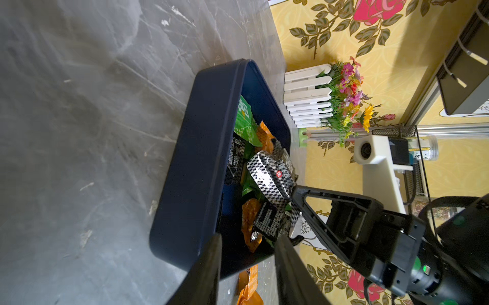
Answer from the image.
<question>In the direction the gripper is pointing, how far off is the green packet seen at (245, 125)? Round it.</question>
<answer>~0.15 m.</answer>
